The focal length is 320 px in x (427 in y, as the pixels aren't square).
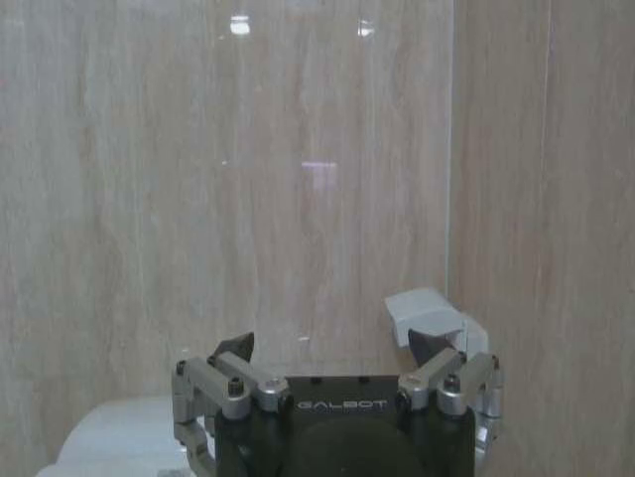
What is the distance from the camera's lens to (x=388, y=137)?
0.582 m

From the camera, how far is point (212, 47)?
1.858 ft

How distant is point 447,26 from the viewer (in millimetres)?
578

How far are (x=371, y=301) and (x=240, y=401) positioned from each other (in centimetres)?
47.6

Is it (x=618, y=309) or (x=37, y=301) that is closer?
(x=618, y=309)

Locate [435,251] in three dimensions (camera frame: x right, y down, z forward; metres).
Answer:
(0.209, 0.015, 0.584)

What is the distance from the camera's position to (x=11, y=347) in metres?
0.557

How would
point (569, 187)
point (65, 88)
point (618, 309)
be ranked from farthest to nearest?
point (65, 88) → point (569, 187) → point (618, 309)

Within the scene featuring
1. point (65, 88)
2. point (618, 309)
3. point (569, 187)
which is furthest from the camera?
point (65, 88)

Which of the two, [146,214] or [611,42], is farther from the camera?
[146,214]

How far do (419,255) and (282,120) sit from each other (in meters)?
0.311

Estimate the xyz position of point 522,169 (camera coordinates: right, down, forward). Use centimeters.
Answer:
(26.7, -7.1, 41.8)

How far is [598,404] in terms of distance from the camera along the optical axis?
31.6 centimetres

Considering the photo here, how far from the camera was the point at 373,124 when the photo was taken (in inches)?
22.88

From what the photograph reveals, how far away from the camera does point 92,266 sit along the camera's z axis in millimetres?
571

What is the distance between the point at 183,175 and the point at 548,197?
0.562 m

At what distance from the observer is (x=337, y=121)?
0.580 metres

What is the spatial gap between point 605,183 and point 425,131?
0.312m

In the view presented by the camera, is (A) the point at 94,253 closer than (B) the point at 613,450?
No

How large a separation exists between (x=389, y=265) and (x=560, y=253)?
27.0cm

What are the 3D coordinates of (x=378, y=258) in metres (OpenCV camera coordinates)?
(0.105, 0.025, 0.584)

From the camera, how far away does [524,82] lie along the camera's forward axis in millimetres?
409

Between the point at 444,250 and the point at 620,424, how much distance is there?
31.8 centimetres
